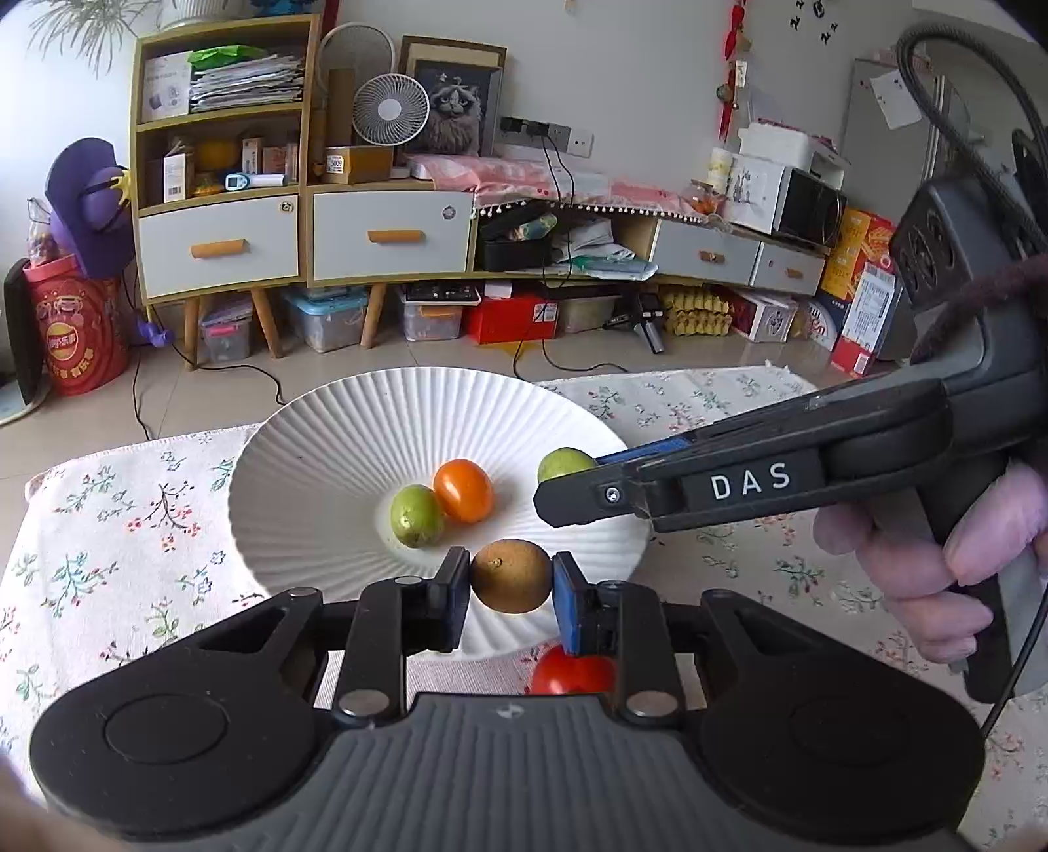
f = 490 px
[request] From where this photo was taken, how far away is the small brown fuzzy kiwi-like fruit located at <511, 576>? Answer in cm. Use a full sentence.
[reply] The small brown fuzzy kiwi-like fruit located at <511, 576> is at a depth of 13.9 cm.
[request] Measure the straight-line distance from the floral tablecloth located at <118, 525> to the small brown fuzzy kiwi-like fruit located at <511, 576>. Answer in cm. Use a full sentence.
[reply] Measured in 3D, the distance from the floral tablecloth located at <118, 525> to the small brown fuzzy kiwi-like fruit located at <511, 576> is 24.6 cm.
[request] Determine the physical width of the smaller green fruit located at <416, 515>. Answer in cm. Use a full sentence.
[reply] Measured across, the smaller green fruit located at <416, 515> comes to 2.6 cm.
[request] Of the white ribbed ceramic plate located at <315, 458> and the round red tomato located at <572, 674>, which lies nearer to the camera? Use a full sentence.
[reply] Weighing the white ribbed ceramic plate located at <315, 458> against the round red tomato located at <572, 674> for camera distance, the nearer is the round red tomato.
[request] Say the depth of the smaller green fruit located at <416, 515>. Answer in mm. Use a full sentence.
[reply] The range from the camera to the smaller green fruit located at <416, 515> is 228 mm.
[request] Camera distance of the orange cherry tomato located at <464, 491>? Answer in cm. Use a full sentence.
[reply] The depth of the orange cherry tomato located at <464, 491> is 24.5 cm.
